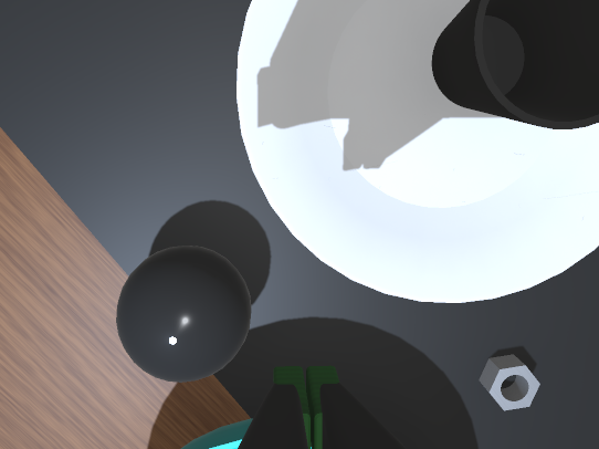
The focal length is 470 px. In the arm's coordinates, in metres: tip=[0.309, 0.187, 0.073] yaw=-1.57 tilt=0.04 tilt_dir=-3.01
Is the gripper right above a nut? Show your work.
Nut: at (516, 390)
Spot straight below the gripper: (285, 262)
Gap right in the image ~ 0.136 m
Gap up in the image ~ -0.077 m
Image right, in the arm's axes = (cos(yaw), sin(yaw)) = (cos(-1.57), sin(-1.57)) = (0.001, -1.000)
Image up, in the arm's axes = (-sin(yaw), cos(yaw)) = (1.000, 0.001)
Move = gap right * image right + gap up * image up = 0.136 * (0.001, -1.000) + (-0.077) * (1.000, 0.001) = (-0.077, -0.136) m
New position = tip + move = (0.309, 0.187) + (-0.077, -0.136) = (0.232, 0.051) m
Length of the move = sqrt((-0.077)**2 + (-0.136)**2) = 0.156 m
Lined up (within 0.02 m)? 0.156 >= 0.02, so no
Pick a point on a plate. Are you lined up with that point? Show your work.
Plate: at (408, 147)
Spot straight below the gripper: (285, 262)
Gap right in the image ~ 0.068 m
Gap up in the image ~ 0.066 m
Image right, in the arm's axes = (cos(yaw), sin(yaw)) = (cos(-1.57), sin(-1.57)) = (0.001, -1.000)
Image up, in the arm's axes = (-sin(yaw), cos(yaw)) = (1.000, 0.001)
Move = gap right * image right + gap up * image up = 0.068 * (0.001, -1.000) + 0.066 * (1.000, 0.001) = (0.066, -0.068) m
New position = tip + move = (0.309, 0.187) + (0.066, -0.068) = (0.375, 0.119) m
Length of the move = sqrt(0.066**2 + (-0.068)**2) = 0.095 m
Lined up (within 0.02 m)? 0.095 >= 0.02, so no
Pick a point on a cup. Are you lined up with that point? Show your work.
Cup: at (556, 33)
Spot straight below the gripper: (285, 262)
Gap right in the image ~ 0.129 m
Gap up in the image ~ 0.121 m
Image right, in the arm's axes = (cos(yaw), sin(yaw)) = (cos(-1.57), sin(-1.57)) = (0.001, -1.000)
Image up, in the arm's axes = (-sin(yaw), cos(yaw)) = (1.000, 0.001)
Move = gap right * image right + gap up * image up = 0.129 * (0.001, -1.000) + 0.121 * (1.000, 0.001) = (0.121, -0.129) m
New position = tip + move = (0.309, 0.187) + (0.121, -0.129) = (0.430, 0.058) m
Length of the move = sqrt(0.121**2 + (-0.129)**2) = 0.177 m
Lined up (within 0.02 m)? 0.177 >= 0.02, so no
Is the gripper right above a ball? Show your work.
Ball: at (184, 313)
Spot straight below the gripper: (285, 262)
Gap right in the image ~ -0.047 m
Gap up in the image ~ -0.004 m
Image right, in the arm's axes = (cos(yaw), sin(yaw)) = (cos(-1.57), sin(-1.57)) = (0.001, -1.000)
Image up, in the arm's axes = (-sin(yaw), cos(yaw)) = (1.000, 0.001)
Move = gap right * image right + gap up * image up = -0.047 * (0.001, -1.000) + (-0.004) * (1.000, 0.001) = (-0.004, 0.047) m
New position = tip + move = (0.309, 0.187) + (-0.004, 0.047) = (0.305, 0.234) m
Length of the move = sqrt((-0.004)**2 + 0.047**2) = 0.047 m
Lined up (within 0.02 m)? 0.047 >= 0.02, so no
